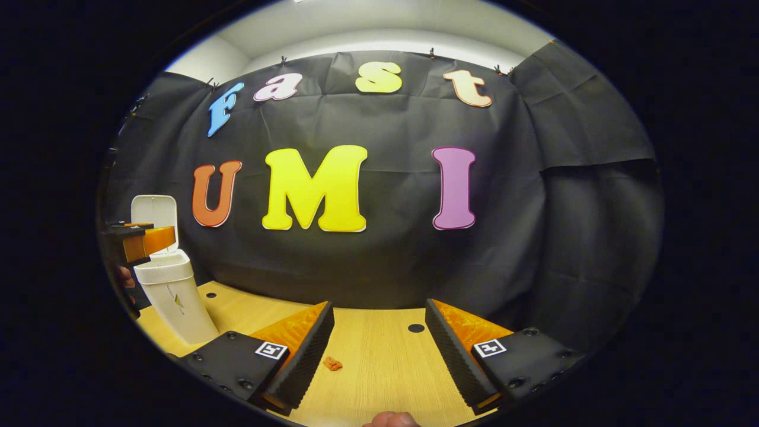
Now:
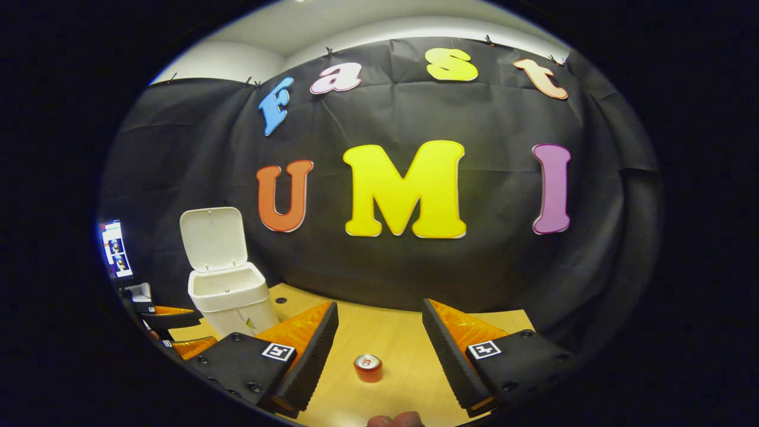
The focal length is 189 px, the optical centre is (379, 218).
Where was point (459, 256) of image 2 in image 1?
[361, 249]
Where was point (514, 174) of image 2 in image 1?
[413, 174]
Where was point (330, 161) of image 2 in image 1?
[256, 162]
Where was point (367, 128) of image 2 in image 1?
[289, 134]
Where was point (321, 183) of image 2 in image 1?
[246, 182]
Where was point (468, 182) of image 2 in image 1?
[369, 182]
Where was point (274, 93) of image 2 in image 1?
[225, 96]
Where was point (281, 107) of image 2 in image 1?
[226, 110]
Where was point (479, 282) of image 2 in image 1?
[384, 275]
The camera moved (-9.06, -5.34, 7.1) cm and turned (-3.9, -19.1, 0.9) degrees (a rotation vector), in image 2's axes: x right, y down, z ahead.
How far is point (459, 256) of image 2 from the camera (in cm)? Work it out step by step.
In image 1: (361, 249)
Lens distortion: too large to triangulate
Depth: about 48.5 cm
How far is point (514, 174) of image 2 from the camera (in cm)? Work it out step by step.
In image 1: (413, 174)
Lens distortion: too large to triangulate
Depth: about 40.9 cm
